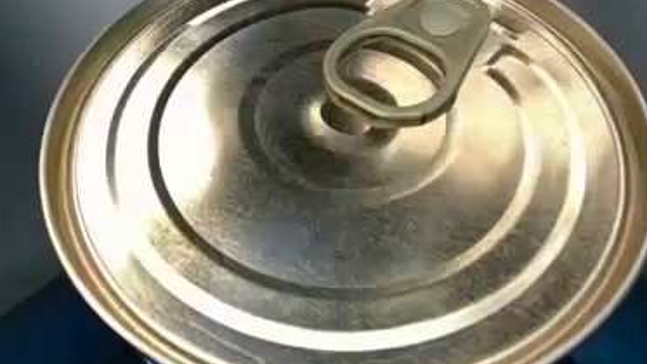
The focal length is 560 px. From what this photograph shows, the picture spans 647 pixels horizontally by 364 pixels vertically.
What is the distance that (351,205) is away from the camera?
0.253 feet

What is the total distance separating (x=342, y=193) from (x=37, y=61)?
0.12 m

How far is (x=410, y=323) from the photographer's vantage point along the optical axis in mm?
69

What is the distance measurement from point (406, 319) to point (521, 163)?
0.03 meters

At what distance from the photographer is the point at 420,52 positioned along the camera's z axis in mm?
85

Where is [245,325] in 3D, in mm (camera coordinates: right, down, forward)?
(-10, 17, 68)

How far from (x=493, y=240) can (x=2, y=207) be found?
0.11 metres

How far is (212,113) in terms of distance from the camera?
0.08 metres

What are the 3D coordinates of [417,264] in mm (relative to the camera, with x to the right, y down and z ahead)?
(12, 10, 73)

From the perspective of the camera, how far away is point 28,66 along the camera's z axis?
0.490 ft

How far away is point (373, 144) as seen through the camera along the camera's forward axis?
81 millimetres

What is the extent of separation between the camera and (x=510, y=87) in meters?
0.09

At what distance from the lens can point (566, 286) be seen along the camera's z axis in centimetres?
7.0

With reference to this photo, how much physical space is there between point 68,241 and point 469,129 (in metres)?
0.06

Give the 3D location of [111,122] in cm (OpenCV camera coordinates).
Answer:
(-3.2, -0.9, 8.2)

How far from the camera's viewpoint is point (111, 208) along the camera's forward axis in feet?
0.25

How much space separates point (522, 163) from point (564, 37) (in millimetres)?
24

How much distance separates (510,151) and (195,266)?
4.7 cm
